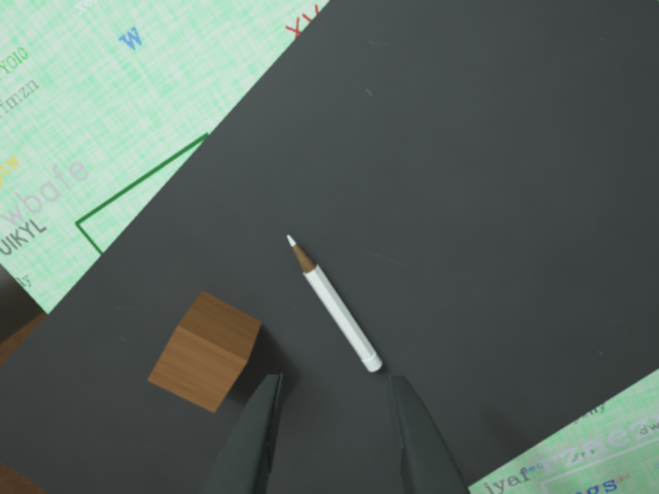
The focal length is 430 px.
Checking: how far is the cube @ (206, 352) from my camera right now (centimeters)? Approx. 23.2 centimetres.
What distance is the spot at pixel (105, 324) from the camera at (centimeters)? Approx. 27.7 centimetres.
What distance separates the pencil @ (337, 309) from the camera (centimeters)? Approx. 25.7 centimetres.
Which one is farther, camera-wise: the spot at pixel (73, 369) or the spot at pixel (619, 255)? The spot at pixel (73, 369).
